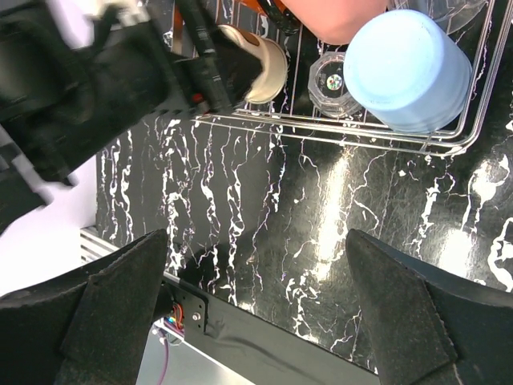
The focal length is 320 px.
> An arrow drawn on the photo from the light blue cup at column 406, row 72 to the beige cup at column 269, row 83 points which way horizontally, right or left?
left
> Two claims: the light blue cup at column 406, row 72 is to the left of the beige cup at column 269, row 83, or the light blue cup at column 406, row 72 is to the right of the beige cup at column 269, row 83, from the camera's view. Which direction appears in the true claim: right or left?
right
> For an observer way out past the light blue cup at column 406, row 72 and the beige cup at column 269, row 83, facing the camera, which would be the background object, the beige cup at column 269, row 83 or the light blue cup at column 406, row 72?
the light blue cup
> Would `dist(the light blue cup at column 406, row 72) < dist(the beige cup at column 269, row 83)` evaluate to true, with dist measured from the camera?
yes
